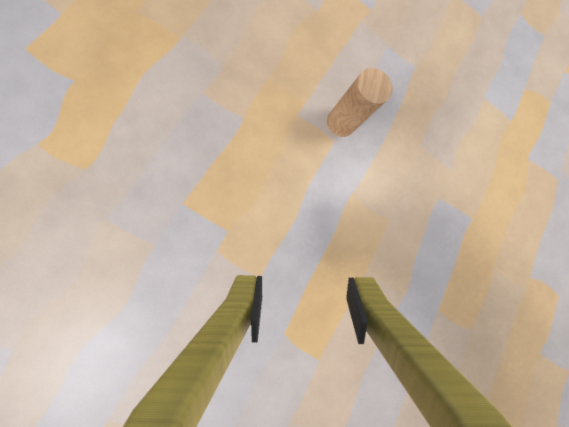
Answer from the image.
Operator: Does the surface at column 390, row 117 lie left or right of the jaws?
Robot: right
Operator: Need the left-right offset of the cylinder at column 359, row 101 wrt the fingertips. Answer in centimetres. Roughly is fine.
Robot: From here, 6 centimetres to the right.
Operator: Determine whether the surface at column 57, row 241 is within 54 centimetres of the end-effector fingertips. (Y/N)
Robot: Y.
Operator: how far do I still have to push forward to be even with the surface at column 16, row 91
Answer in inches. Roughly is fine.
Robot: 7 inches.
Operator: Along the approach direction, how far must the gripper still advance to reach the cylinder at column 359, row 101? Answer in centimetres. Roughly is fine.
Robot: About 18 centimetres, forward only.
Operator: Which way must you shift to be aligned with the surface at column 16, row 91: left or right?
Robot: That's left.
